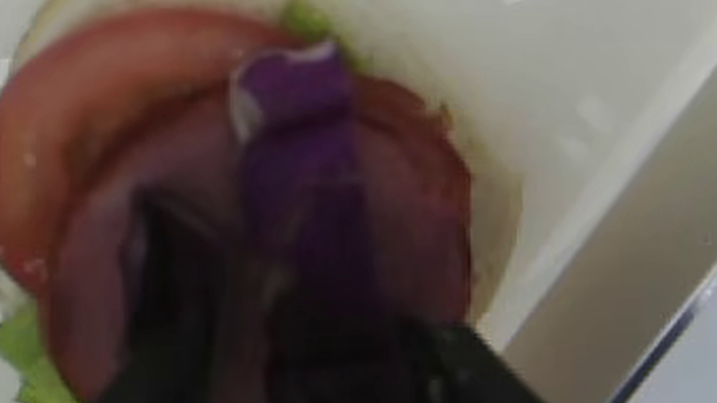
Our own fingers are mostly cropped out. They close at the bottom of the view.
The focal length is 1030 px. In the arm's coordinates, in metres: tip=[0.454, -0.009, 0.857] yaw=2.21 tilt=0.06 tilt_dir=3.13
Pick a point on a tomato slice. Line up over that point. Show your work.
Tomato slice: at (68, 104)
Spot straight below the gripper: (314, 375)
Gap right in the picture ≈ -0.033 m
Gap up in the picture ≈ 0.026 m
Picture right, in the arm's axes = (cos(yaw), sin(yaw)) = (cos(2.21), sin(2.21)) = (-0.597, 0.803)
Picture up, in the arm's axes = (-sin(yaw), cos(yaw)) = (-0.803, -0.597)
Move = gap right * picture right + gap up * picture up = -0.033 * (-0.597, 0.803) + 0.026 * (-0.803, -0.597) = (-0.001, -0.042) m
Target = tip + move = (0.454, -0.009) + (-0.001, -0.042) = (0.453, -0.051) m
Length of the move = sqrt((-0.001)^2 + (-0.042)^2) = 0.042 m
Lined up before moving (within 0.02 m)? 0.042 >= 0.02, so no
